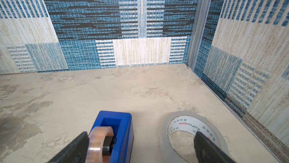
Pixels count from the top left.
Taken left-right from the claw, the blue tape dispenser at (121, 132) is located 3.1 cm to the left.
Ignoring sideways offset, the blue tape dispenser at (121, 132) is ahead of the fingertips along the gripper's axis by 4.6 cm.
